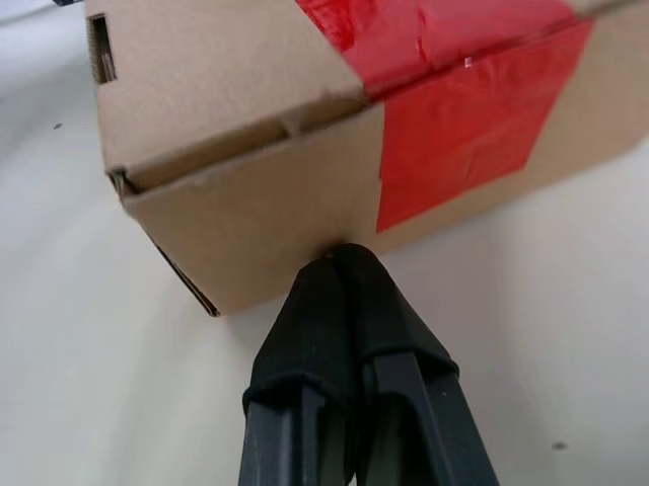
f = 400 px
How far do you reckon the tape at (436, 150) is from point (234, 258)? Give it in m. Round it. 0.05 m
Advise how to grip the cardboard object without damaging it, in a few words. Grip gently to avoid crushing it.
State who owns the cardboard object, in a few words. Can't tell from the photo.
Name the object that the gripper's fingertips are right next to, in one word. Box
